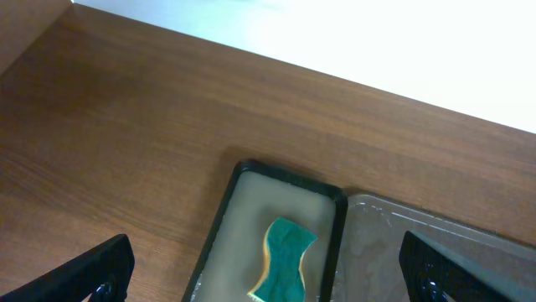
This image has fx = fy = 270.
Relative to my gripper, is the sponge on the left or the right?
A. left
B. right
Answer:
B
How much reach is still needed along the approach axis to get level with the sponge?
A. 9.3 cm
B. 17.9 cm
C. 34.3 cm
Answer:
B
